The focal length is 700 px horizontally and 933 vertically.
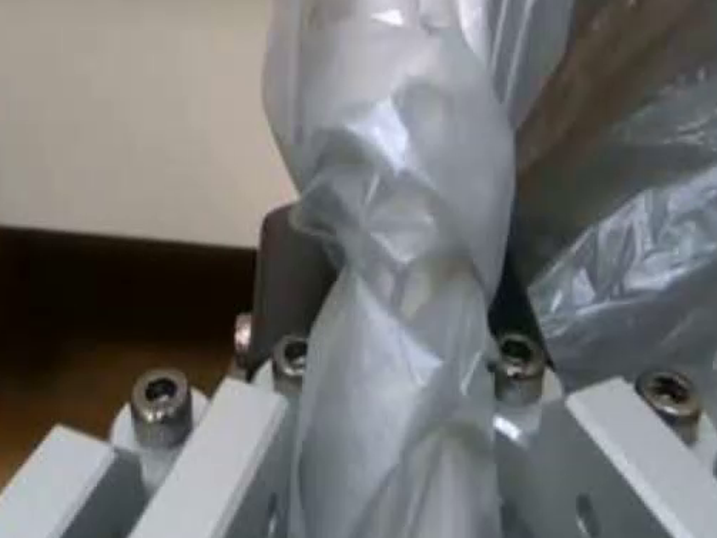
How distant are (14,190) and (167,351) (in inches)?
11.82

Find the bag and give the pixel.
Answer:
(416, 308)

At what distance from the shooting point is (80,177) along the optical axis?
0.33 metres

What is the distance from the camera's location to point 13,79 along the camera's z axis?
30.2cm

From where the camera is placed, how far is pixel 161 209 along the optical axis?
33.7 centimetres

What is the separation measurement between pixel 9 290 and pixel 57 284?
0.158 feet

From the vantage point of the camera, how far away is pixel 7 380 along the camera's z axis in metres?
0.56

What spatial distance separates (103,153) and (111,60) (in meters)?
0.04

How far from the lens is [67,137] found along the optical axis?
316 mm

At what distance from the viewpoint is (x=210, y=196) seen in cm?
33.6

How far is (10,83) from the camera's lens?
0.30m

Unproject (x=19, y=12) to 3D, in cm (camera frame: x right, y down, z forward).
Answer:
(-14.9, -8.4, 28.9)

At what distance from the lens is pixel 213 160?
0.33m

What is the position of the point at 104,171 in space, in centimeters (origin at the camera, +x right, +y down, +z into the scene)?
(-12.2, -3.5, 32.5)

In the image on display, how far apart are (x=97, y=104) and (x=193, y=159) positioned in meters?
0.05
